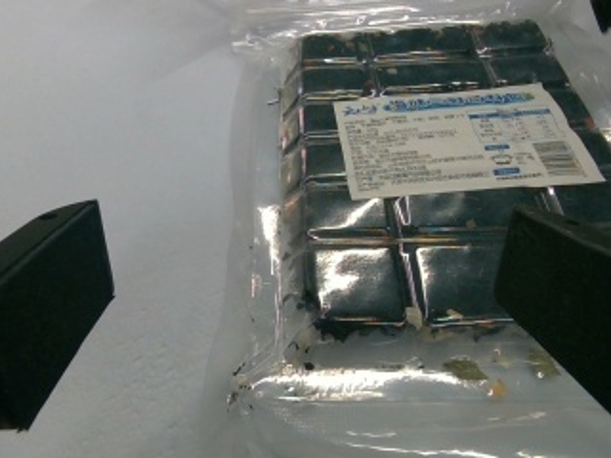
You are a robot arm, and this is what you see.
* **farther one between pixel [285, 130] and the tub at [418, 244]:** Not in the image.
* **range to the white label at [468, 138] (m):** 0.17
